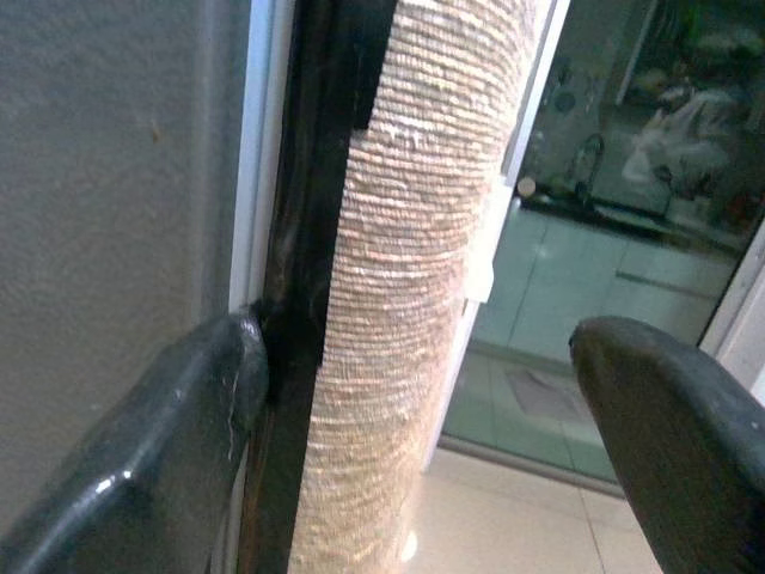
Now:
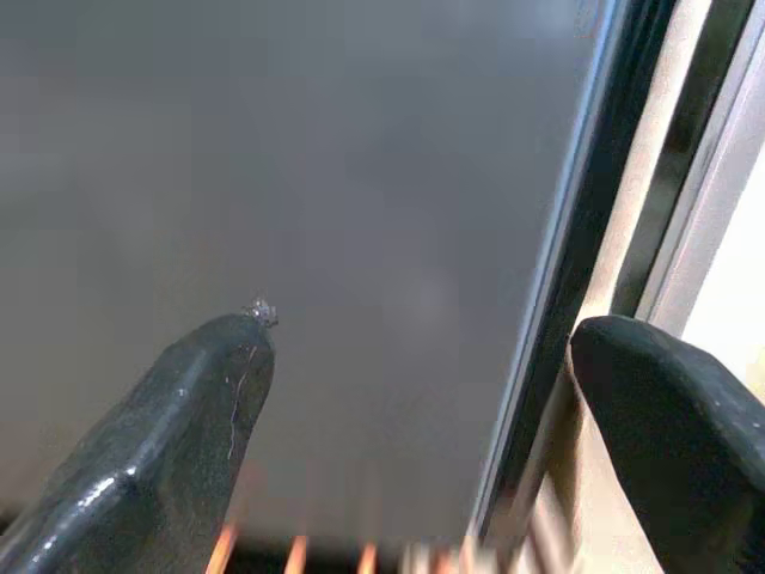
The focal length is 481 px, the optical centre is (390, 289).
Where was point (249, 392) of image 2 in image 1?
on the gripper
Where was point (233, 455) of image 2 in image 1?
on the gripper
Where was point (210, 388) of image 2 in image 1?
on the gripper
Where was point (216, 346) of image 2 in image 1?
on the gripper
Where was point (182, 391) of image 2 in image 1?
on the gripper
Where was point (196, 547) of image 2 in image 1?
on the gripper
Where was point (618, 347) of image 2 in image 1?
on the gripper
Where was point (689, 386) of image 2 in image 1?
on the gripper
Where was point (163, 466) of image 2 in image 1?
on the gripper
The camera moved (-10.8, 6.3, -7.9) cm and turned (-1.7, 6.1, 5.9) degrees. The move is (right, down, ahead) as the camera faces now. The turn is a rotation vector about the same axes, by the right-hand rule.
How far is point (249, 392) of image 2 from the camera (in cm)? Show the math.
Match in image 1: it moves with the camera, so can't triangulate
Estimated depth ≈ 7.9 cm
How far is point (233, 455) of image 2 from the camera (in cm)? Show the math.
Match in image 1: it moves with the camera, so can't triangulate
Estimated depth ≈ 7.3 cm
